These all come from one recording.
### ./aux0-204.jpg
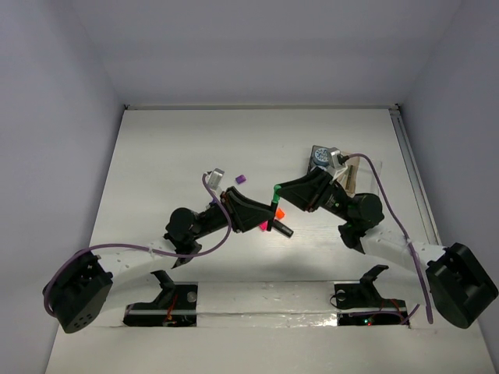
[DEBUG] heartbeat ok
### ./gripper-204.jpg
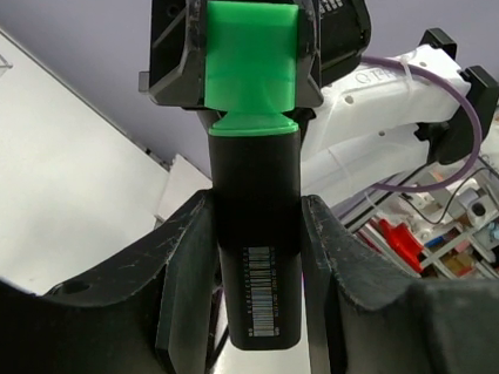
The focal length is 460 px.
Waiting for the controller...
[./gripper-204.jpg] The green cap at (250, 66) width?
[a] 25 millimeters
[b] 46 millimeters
a
